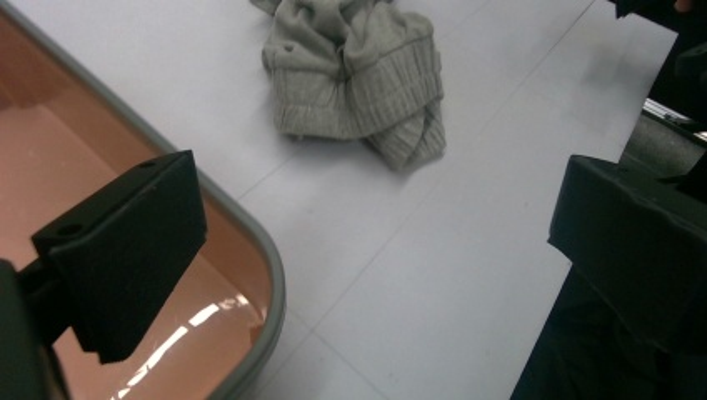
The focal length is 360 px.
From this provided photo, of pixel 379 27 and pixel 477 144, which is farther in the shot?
pixel 477 144

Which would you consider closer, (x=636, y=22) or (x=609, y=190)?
(x=609, y=190)

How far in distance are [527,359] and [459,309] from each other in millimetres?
49

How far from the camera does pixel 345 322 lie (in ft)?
0.685

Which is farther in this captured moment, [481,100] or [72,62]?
[481,100]

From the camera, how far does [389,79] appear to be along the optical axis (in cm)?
23.3

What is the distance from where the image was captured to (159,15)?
12.59 inches

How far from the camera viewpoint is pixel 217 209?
0.145 meters

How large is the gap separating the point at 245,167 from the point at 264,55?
3.06 inches

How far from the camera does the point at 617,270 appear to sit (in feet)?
0.243

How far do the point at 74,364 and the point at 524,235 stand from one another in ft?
0.915

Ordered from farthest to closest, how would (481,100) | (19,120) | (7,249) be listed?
(481,100), (19,120), (7,249)

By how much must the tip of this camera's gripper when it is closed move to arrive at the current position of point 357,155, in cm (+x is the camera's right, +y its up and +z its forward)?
(-0.2, 2.9, 16.6)

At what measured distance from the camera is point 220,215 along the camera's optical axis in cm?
14.8

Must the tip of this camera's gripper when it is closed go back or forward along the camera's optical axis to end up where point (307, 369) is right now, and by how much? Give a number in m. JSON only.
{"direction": "forward", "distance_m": 0.085}

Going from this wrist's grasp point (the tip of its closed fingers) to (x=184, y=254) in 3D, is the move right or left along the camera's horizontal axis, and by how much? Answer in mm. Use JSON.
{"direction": "left", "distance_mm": 43}

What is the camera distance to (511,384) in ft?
0.671

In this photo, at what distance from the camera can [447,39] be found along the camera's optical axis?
37.0 centimetres

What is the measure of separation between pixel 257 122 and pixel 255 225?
16.1 centimetres

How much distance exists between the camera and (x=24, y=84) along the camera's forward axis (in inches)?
9.39

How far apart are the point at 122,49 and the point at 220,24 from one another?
0.085 meters

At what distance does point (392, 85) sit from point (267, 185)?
10.7 cm

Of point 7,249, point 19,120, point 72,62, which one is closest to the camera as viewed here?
point 72,62

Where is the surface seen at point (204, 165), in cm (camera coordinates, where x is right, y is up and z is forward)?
(-10.3, 2.4, 24.8)

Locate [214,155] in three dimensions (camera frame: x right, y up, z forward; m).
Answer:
(-0.098, 0.031, 0.253)

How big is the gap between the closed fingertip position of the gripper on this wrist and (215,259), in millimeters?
123

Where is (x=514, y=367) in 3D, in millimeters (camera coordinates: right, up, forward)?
(94, -98, 210)
